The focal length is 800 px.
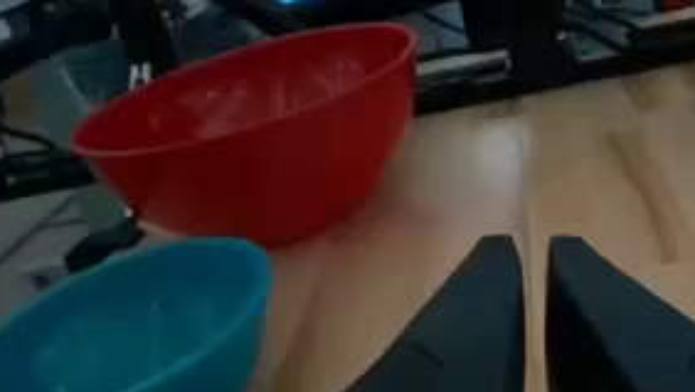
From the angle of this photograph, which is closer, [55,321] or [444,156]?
[55,321]

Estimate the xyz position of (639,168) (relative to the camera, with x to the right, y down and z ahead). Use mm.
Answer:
(201, -18, 532)

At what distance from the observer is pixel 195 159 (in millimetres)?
446

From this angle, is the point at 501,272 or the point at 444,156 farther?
the point at 444,156

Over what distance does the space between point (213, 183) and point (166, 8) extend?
387 millimetres

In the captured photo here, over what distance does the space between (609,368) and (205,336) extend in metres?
0.40

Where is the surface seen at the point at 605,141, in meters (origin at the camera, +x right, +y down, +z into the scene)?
(0.195, -0.041, 0.588)

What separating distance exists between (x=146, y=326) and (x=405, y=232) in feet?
0.58

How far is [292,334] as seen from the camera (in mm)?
477

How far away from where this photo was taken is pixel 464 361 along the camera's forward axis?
70mm

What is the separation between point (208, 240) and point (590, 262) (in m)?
0.38

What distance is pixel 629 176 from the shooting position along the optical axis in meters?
0.53

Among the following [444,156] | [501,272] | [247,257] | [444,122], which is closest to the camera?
[501,272]

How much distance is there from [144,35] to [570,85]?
1.310 ft

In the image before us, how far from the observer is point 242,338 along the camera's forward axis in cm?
36.9

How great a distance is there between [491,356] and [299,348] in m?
0.40

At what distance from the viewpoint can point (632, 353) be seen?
71 mm

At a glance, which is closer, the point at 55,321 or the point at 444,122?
the point at 55,321

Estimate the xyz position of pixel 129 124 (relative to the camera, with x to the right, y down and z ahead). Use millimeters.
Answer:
(-156, -53, 605)

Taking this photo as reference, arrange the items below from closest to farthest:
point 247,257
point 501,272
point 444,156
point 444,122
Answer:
point 501,272 → point 247,257 → point 444,156 → point 444,122

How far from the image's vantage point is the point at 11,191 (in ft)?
2.88

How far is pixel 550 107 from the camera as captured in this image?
68.9cm

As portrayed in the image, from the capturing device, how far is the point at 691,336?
7.3cm
